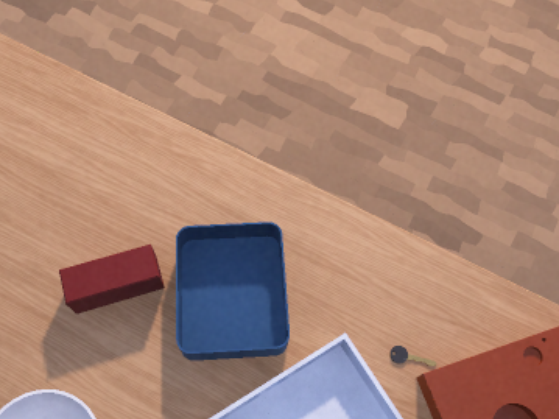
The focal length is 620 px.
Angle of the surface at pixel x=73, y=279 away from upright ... 90°
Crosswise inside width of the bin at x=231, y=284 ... 10.9 cm
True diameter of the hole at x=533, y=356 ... 2.0 cm
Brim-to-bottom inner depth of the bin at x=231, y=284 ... 3.8 cm
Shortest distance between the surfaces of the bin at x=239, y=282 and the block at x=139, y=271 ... 1.6 cm
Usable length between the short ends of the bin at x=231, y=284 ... 13.2 cm
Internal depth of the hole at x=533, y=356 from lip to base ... 0.5 cm
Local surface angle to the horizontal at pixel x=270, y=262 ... 0°
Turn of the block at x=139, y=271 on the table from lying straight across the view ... 18°
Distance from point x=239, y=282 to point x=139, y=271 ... 10.9 cm
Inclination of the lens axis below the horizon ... 66°
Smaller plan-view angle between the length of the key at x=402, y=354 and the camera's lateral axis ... 5°
